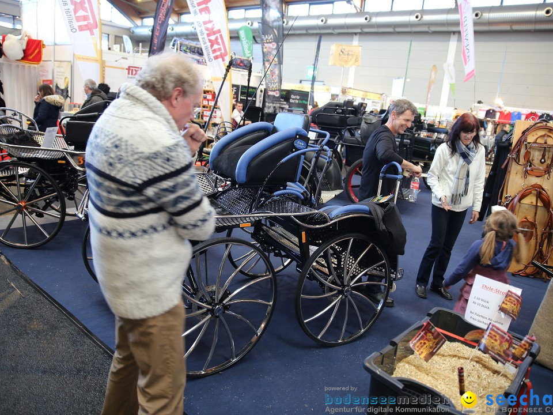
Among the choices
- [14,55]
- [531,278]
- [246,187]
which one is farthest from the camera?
[14,55]

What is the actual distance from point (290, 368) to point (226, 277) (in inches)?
50.8

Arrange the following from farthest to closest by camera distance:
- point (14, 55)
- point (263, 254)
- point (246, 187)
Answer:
point (14, 55), point (246, 187), point (263, 254)

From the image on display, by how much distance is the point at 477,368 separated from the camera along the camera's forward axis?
1.88 metres

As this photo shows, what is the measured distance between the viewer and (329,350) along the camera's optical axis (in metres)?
2.53

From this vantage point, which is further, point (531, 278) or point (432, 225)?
point (531, 278)

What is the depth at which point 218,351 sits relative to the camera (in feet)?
7.87

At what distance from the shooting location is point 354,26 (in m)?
16.3

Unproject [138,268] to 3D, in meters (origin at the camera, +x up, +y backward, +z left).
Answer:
(-0.20, -1.25, 0.46)

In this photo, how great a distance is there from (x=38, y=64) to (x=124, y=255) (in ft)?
32.4

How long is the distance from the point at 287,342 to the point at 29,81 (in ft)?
31.5

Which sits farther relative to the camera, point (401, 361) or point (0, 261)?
point (0, 261)

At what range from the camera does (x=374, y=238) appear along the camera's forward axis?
262 centimetres

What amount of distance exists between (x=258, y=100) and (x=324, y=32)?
9.51 metres

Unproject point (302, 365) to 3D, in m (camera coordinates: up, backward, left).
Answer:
(-1.00, -2.35, -0.17)

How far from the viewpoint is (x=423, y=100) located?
1609 cm

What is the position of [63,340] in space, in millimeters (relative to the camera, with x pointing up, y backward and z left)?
(-830, -2361, 1329)

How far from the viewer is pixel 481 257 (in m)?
2.53

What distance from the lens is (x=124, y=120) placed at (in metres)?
1.19

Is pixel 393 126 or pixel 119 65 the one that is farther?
pixel 119 65

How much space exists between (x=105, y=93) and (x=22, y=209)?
4.09 meters

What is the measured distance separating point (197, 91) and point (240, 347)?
1.74 meters

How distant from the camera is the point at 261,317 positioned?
2.82m
